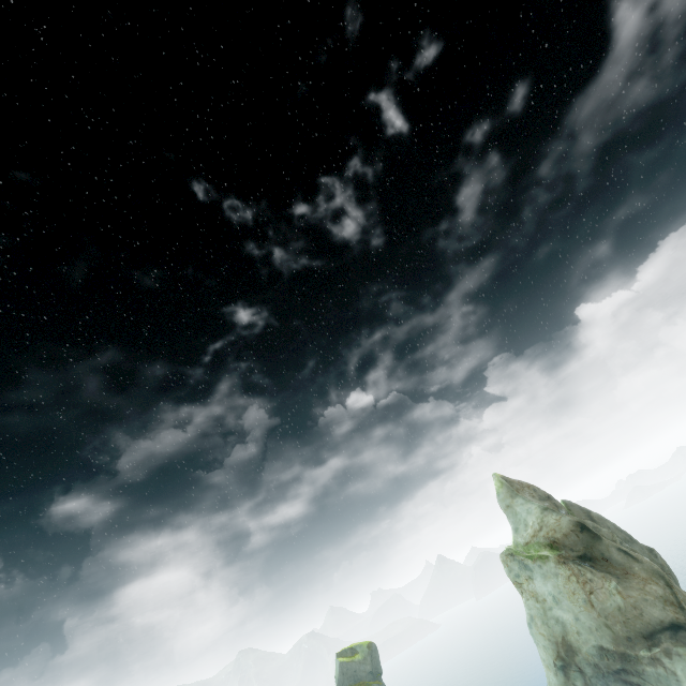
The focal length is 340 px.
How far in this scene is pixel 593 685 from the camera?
27.3 metres

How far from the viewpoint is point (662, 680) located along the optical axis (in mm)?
25047

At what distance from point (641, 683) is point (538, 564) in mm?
9004

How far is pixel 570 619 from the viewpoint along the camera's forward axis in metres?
29.2

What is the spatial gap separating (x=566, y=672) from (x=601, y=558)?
377 inches

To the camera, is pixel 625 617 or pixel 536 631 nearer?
pixel 625 617

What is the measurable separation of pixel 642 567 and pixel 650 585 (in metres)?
1.54

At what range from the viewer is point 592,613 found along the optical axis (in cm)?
2842

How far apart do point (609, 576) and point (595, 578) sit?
3.64ft

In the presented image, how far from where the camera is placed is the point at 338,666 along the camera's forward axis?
52.8m

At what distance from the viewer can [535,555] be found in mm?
32875

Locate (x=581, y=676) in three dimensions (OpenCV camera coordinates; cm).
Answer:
(1938, 2713, 2788)

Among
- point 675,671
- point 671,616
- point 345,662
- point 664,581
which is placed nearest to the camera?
point 675,671

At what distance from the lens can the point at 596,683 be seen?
2717cm

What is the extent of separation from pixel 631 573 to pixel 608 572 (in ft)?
5.75

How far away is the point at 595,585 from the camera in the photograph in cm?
2923

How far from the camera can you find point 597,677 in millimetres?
27188

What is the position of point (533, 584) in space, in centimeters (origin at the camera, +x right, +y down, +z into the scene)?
(1787, 2270, 3222)

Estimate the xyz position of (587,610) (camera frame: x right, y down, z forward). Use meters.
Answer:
(20.45, 22.33, 28.64)

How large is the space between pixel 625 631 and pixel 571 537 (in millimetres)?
6936

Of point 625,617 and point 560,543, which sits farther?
point 560,543

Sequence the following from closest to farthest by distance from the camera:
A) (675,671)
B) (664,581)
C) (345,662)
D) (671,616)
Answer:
(675,671), (671,616), (664,581), (345,662)
